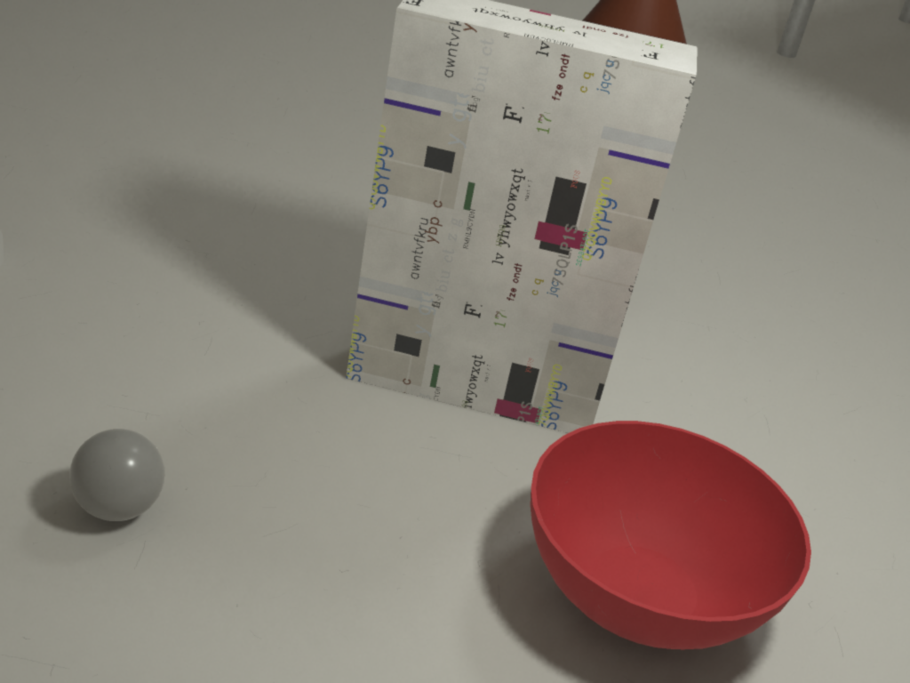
the point at [604, 13] vs the box at [512, 205] farther: the point at [604, 13]
dist the ball at [116, 475] to the box at [512, 205]: 12 inches
depth to the bowl at [666, 534]: 31 inches
the ball at [116, 475] depth from viewpoint: 27 inches
